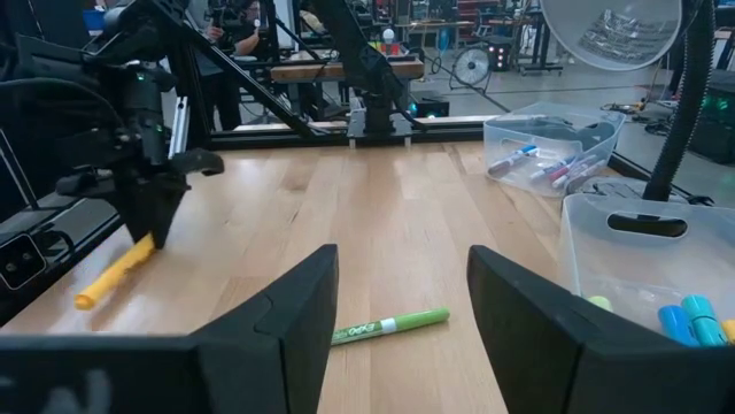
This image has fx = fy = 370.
**Question:** what depth is point (187, 299) at
Roughly is fine. Spell it out.
**Answer:** Three hundred fifty-eight millimetres

**Question:** what depth is point (341, 344) at
Roughly is fine. Spell it out.
**Answer:** Two hundred ninety-nine millimetres

**Question:** what depth is point (503, 171) at
Roughly is fine. Spell it out.
**Answer:** Five hundred seventy-one millimetres

